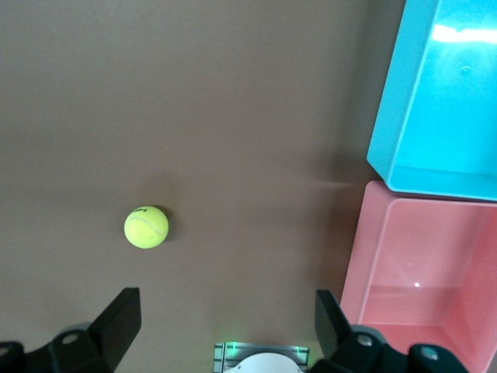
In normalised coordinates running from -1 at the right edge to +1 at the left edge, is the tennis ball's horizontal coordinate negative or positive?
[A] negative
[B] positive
B

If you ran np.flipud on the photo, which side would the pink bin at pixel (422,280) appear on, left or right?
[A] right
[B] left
A

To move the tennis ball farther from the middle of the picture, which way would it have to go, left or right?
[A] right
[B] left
B

